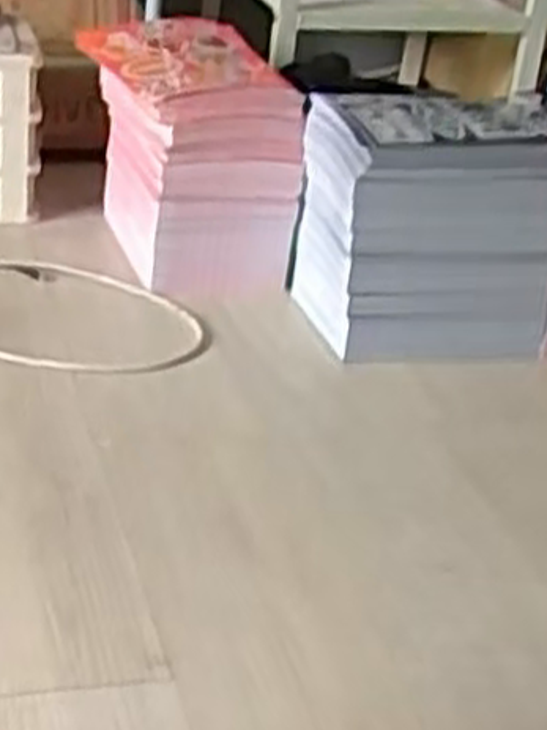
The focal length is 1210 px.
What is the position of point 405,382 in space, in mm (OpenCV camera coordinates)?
(128, 19, 1212)

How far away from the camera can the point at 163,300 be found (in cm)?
133.2

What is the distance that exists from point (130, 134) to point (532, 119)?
0.413m

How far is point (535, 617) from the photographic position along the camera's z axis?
917 millimetres

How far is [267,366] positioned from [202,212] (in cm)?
19.1

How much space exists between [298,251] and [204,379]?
0.199 m

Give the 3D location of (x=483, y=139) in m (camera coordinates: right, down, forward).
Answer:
(0.195, -0.210, 1.206)

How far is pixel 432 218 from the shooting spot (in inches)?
47.35

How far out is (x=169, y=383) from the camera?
1176mm

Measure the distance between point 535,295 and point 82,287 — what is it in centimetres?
48.0

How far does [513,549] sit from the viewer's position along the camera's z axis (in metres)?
0.980

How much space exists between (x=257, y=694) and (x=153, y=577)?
0.135 metres

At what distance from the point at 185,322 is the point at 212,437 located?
22.3 cm

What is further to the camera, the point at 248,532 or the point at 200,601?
the point at 248,532

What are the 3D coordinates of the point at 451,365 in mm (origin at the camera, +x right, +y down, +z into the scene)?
(178, 2, 1258)

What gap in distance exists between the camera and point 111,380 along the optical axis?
116.4cm

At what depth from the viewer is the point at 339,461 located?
3.557 feet

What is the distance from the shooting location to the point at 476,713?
83.1 centimetres

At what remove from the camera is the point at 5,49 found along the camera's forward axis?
1.405m
